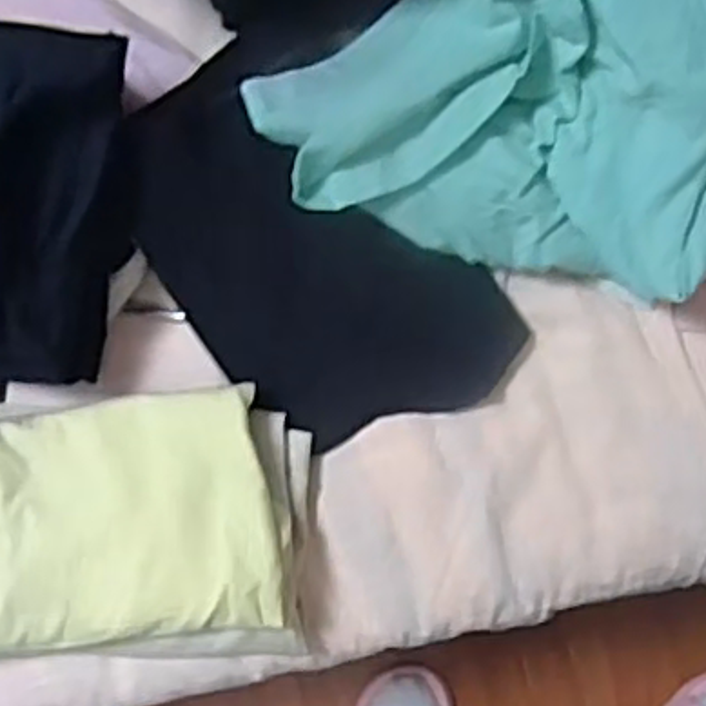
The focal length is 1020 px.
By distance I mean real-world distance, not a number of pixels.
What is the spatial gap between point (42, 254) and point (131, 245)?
0.074 meters

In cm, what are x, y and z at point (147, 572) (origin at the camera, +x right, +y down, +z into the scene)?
(-12.6, 13.8, 62.9)

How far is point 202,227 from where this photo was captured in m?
0.656

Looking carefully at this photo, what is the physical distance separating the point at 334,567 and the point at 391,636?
6.0 centimetres

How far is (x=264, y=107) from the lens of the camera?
0.594 metres

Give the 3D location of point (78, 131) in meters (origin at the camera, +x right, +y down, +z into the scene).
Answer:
(-0.151, -0.120, 0.603)

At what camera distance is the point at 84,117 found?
603 mm

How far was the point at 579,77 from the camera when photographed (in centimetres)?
60.6

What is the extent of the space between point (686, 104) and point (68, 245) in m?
0.355

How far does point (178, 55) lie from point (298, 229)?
14.0 cm

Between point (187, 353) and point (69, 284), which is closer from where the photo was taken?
point (69, 284)

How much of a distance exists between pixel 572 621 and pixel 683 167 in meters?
0.663

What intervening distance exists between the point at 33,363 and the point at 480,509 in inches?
11.26

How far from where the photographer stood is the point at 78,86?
59.5cm

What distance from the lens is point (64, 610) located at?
0.637 metres

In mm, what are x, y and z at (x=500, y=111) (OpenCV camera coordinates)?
(86, -136, 602)

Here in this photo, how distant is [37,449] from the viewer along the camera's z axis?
2.139 feet

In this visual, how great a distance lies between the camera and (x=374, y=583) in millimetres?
660

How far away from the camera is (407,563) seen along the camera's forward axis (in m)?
0.657
